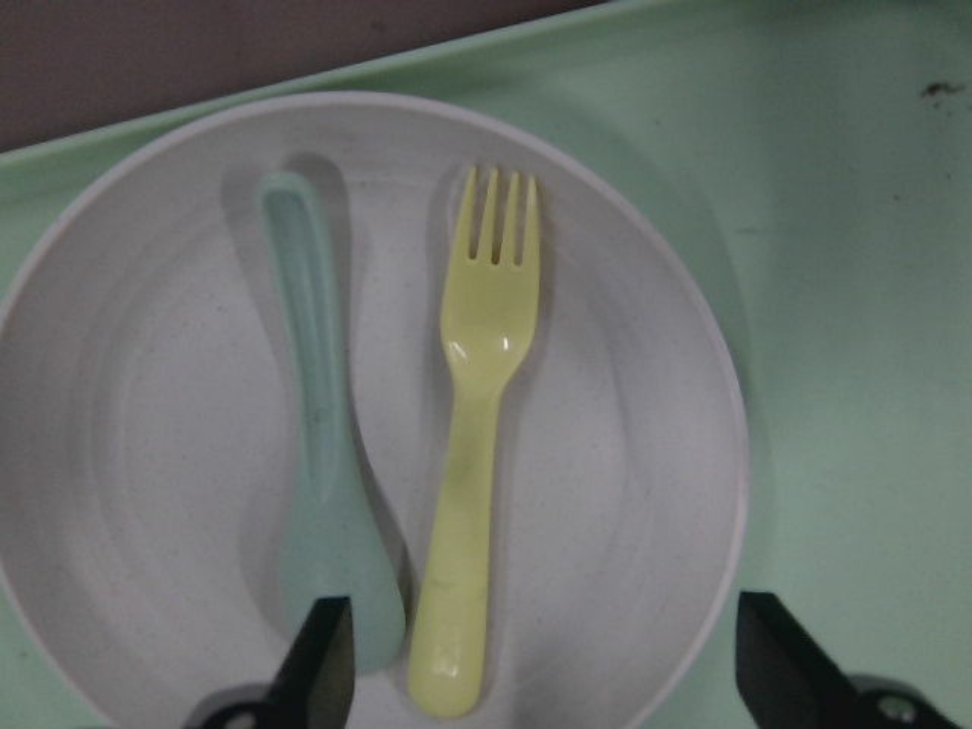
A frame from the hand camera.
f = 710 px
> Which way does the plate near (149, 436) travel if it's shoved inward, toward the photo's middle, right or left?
Right
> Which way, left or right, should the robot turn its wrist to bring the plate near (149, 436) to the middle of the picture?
Left
